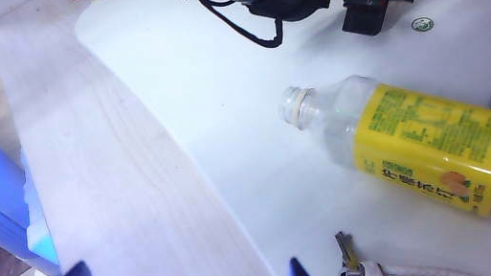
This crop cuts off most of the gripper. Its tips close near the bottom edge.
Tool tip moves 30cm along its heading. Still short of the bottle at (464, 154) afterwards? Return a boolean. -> False
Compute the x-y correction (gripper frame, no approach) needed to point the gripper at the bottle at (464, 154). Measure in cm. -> 13.8 right / 7.7 down
